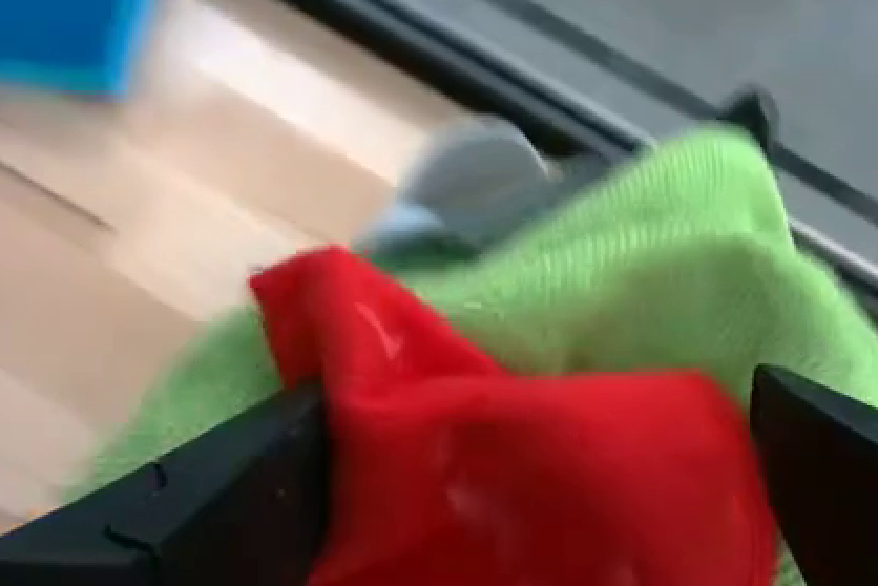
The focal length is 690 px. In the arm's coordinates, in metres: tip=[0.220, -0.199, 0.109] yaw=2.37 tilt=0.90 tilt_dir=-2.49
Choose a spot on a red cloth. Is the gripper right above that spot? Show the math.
Red cloth: at (519, 486)
Where the gripper would land: (560, 405)
Error right in the image ≈ -0.008 m
Error up in the image ≈ -0.015 m
Image right, in the arm's axes = (cos(yaw), sin(yaw)) = (cos(2.37), sin(2.37)) = (-0.717, 0.697)
Image up, in the arm's axes = (-sin(yaw), cos(yaw)) = (-0.697, -0.717)
Move = error right × image right + error up × image up = -0.008 × (-0.717, 0.697) + (-0.015) × (-0.697, -0.717) = (0.016, 0.005) m
Goal = tip + move = (0.220, -0.199) + (0.016, 0.005) = (0.236, -0.194) m
Length of the move = √(0.016² + 0.005²) = 0.017 m
Lined up (within 0.02 m)? 0.017 < 0.02, so yes
